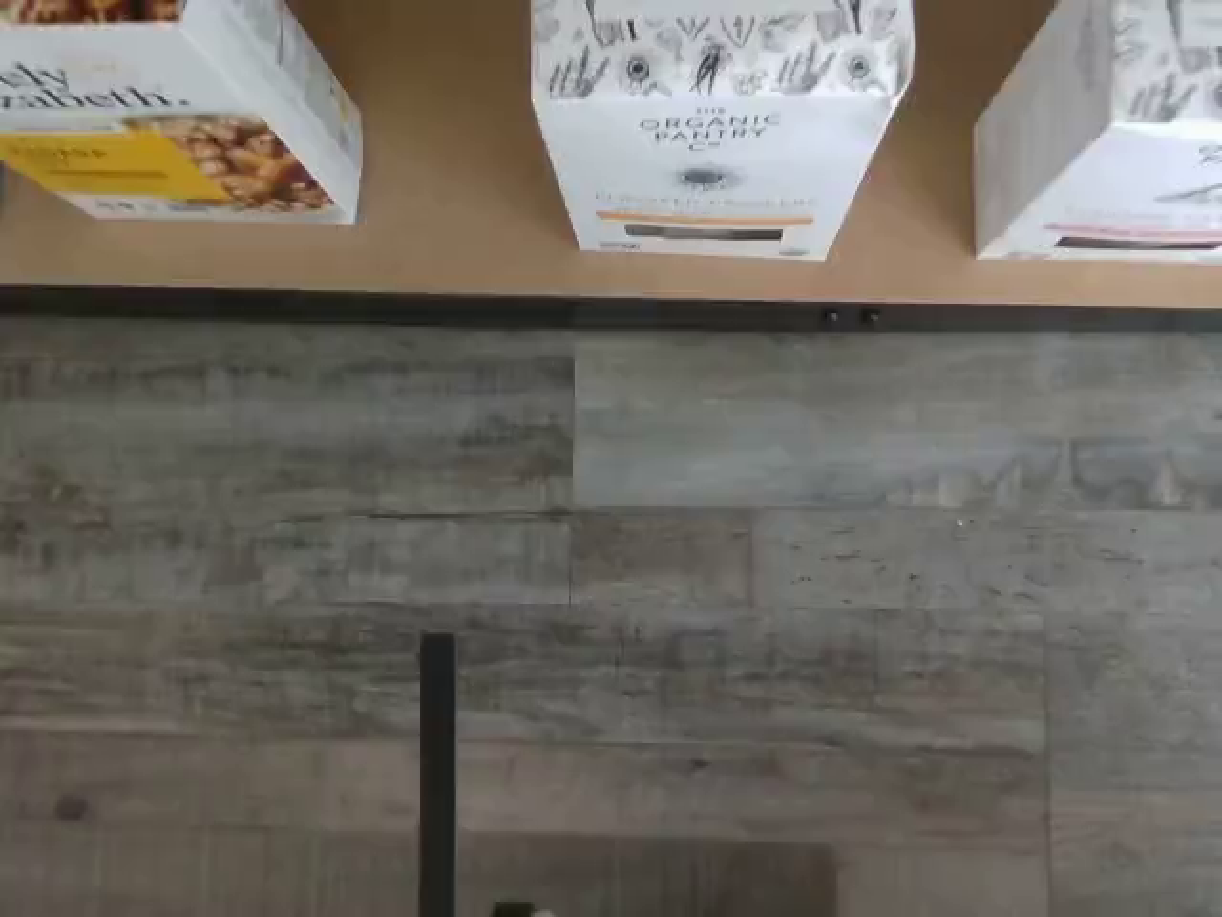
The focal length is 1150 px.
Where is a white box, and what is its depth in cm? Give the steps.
Location: (724, 142)
Edges: (541, 130), (884, 130)
Span in the image = 884 - 541 = 343 px
Actual span: about 11.9 cm
Distance from the camera = focal length * actual span / span in the image = 1150 * 11.9 / 343 = 39.9 cm
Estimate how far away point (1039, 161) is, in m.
0.448
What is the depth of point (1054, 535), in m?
0.604
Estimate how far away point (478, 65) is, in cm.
56.7
